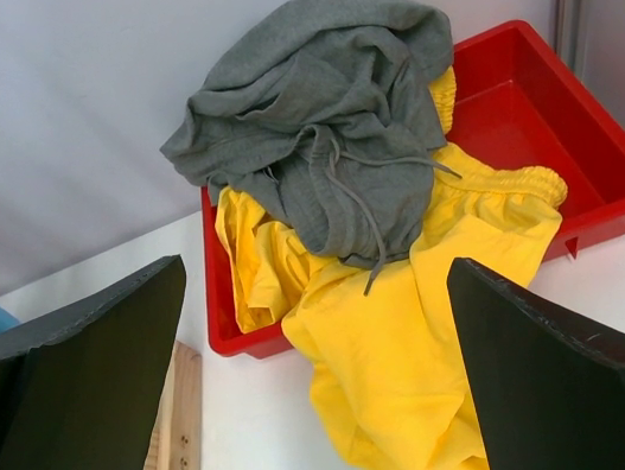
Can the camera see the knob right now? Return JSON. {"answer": false}
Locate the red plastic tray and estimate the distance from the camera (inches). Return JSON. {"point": [547, 121], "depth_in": 21.2}
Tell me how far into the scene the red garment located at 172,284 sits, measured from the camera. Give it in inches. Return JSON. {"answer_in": null}
